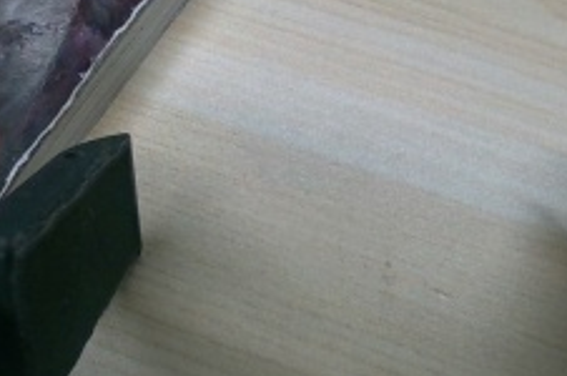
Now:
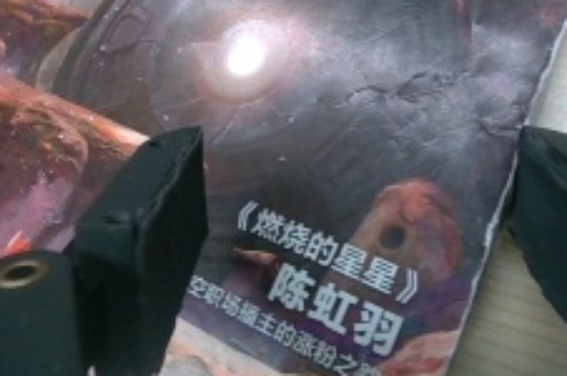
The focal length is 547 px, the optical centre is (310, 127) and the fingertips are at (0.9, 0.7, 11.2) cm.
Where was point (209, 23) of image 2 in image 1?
out of view
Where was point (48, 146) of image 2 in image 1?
out of view
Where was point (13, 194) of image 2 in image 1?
out of view
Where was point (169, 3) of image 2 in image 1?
out of view
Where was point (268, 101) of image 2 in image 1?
out of view
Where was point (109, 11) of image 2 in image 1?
out of view
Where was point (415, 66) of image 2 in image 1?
[13, 13]
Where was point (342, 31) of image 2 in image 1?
out of view
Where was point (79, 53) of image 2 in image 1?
out of view
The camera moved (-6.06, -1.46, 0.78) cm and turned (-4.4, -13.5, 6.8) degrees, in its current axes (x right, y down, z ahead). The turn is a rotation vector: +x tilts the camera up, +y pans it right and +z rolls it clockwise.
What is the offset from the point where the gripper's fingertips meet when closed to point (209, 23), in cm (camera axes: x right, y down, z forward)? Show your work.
Match in image 1: out of view, so can't triangulate
Depth ≈ 14.2 cm
Right of the camera = (x - centre x) × depth / focal length = (209 - 310) × 14.2 / 547 = -2.6 cm
Down from the camera = (y - centre y) × depth / focal length = (23 - 127) × 14.2 / 547 = -2.7 cm
From the fingertips = (right, down, depth) - fingertips = (-2.6, -2.7, 14.2) - (0.9, 0.7, 11.2) = (-3.5, -3.4, 3.0) cm
Between the fingers? no
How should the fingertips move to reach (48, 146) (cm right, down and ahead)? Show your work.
Match in image 1: out of view, so can't triangulate
Depth ≈ 13.8 cm
Right of the camera = (x - centre x) × depth / focal length = (48 - 310) × 13.8 / 547 = -6.6 cm
Down from the camera = (y - centre y) × depth / focal length = (146 - 127) × 13.8 / 547 = 0.5 cm
From the fingertips = (right, down, depth) - fingertips = (-6.6, 0.5, 13.8) - (0.9, 0.7, 11.2) = (-7.5, -0.2, 2.6) cm
Between the fingers? no
